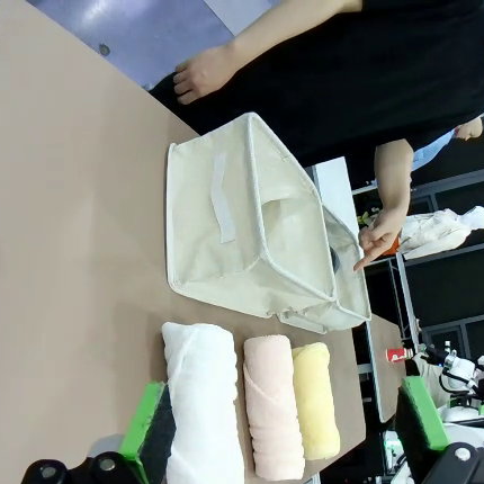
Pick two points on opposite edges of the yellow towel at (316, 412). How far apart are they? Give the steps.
Physical size ≈ 20.6 cm
Endpoints: (308, 345), (322, 458)
Apparent size = sqrt((322 - 308)^2 + (458 - 345)^2) = 114 px
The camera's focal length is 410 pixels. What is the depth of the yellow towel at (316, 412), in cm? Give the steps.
Distance = focal length * physical size / apparent size = 410 * 20.6 / 114 = 74.1 cm
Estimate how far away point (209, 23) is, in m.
2.59
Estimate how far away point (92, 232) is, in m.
0.38
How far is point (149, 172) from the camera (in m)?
0.49
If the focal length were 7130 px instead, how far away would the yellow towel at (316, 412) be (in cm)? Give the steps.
Distance = focal length * physical size / apparent size = 7130 * 20.6 / 114 = 1288.4 cm
